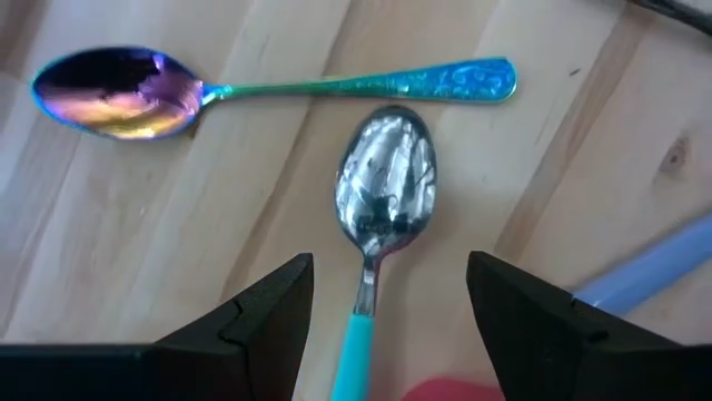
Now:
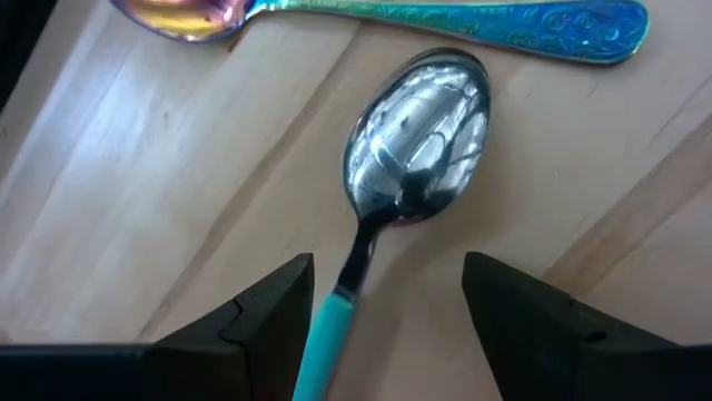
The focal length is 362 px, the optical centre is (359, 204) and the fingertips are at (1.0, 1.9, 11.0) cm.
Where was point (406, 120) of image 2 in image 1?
[370, 160]
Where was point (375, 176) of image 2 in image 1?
[363, 211]
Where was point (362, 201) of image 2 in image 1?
[358, 234]
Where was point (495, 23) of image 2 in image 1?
[420, 84]
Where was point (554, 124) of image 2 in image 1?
[474, 146]
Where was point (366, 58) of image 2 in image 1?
[324, 123]
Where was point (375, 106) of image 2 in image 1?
[345, 158]
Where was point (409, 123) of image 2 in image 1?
[374, 161]
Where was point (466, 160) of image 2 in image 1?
[425, 184]
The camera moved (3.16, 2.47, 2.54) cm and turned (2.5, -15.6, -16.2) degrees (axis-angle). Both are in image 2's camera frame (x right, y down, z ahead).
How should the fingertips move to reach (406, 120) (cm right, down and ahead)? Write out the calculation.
Same point in image 1: (370, 160)
Lens distortion: small
With the camera's turn undone = (370, 160) rotated by (-2.5, 15.6, 16.2) degrees = (481, 193)
Disparity in x = 481 - 406 = 75 px
Pixels from centre = 481 - 359 = 122 px
Depth = (focal length · move right - pixels from centre · move ahead) / disparity = (362 · 3.16 - 122 · 2.54) / 75 = (1143.92 - 309.88) / 75 = 834.04 / 75 = 11.1 cm
Right of the camera = (x - centre x) · depth / focal length = (406 - 359) · 11.1 / 362 = 1.4 cm
Down from the camera = (y - centre y) · depth / focal length = (120 - 204) · 11.1 / 362 = -2.6 cm
Offset = (right, down, depth) - fingertips = (1.4, -2.6, 11.1) - (1.0, 1.9, 11.0) = (0.4, -4.5, 0.1) cm
Would the fingertips close on that exact spot? no
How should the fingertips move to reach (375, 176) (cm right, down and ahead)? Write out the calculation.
Same point in image 1: (363, 211)
Lens distortion: small
With the camera's turn undone = (363, 211) rotated by (-2.5, 15.6, 16.2) degrees = (459, 243)
Disparity in x = 459 - 375 = 84 px
Pixels from centre = 459 - 359 = 100 px
Depth = (focal length · move right - pixels from centre · move ahead) / disparity = (362 · 3.16 - 100 · 2.54) / 84 = (1143.92 - 254) / 84 = 889.92 / 84 = 10.6 cm
Right of the camera = (x - centre x) · depth / focal length = (375 - 359) · 10.6 / 362 = 0.5 cm
Down from the camera = (y - centre y) · depth / focal length = (176 - 204) · 10.6 / 362 = -0.8 cm
Offset = (right, down, depth) - fingertips = (0.5, -0.8, 10.6) - (1.0, 1.9, 11.0) = (-0.5, -2.7, -0.4) cm
Would the fingertips close on that exact spot? no
